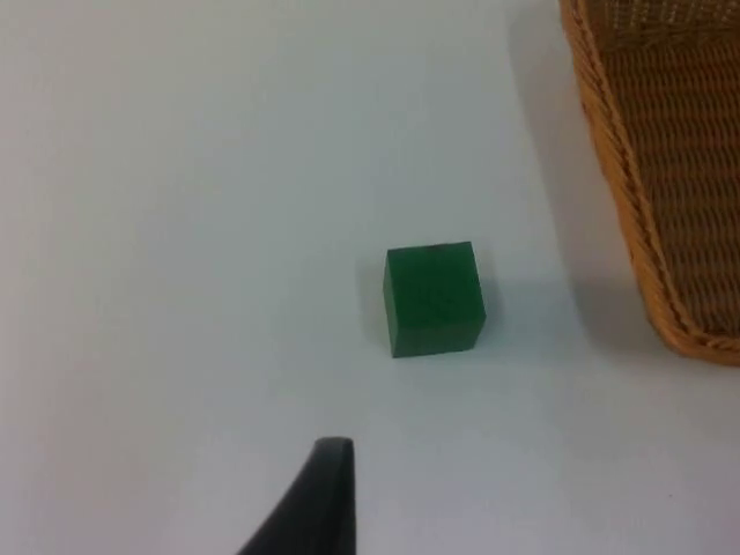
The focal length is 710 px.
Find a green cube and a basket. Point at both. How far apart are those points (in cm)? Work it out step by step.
Green cube: pixel (435, 311), depth ≈ 37.9 cm
Basket: pixel (656, 63), depth ≈ 51.2 cm
Difference across the image ≈ 24.3 cm
Depth difference = 51.2 − 37.9 = 13.3 cm
Straight-line distance = √(difference across the image² + depth difference²) = √(24.3² + 13.3²) = 27.7 cm
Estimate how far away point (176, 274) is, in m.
0.436
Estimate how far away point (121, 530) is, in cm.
37.1
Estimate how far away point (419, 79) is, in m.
0.512
